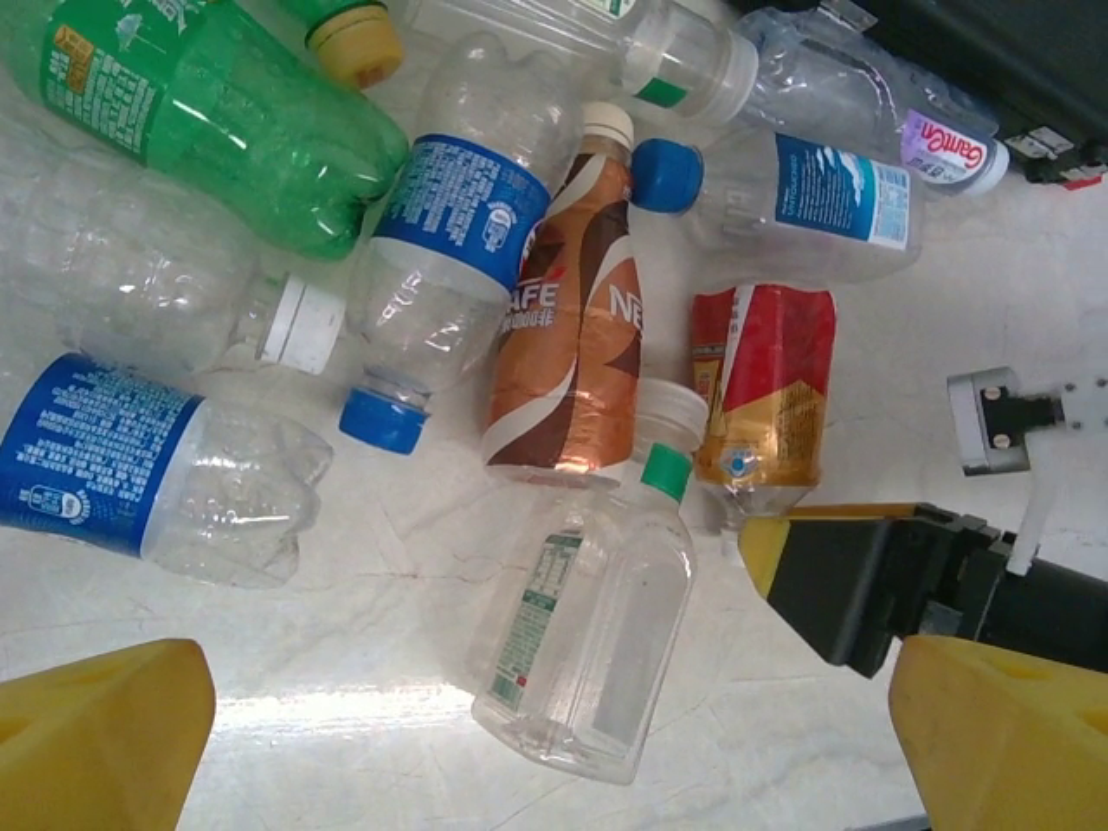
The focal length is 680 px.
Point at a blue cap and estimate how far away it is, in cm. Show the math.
Location: (667, 168)
Edges: (632, 176), (703, 176)
Apparent span = 703 - 632 = 71 px
Physical span ~ 3.1 cm
Distance from the camera = focal length * physical span / apparent span = 680 * 3.1 / 71 = 29.7 cm
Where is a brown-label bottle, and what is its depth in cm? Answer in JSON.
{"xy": [572, 333], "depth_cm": 25.6}
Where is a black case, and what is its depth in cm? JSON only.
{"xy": [1029, 56], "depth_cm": 35.4}
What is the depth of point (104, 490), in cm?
19.5
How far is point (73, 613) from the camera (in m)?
0.240
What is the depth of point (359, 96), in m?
0.238
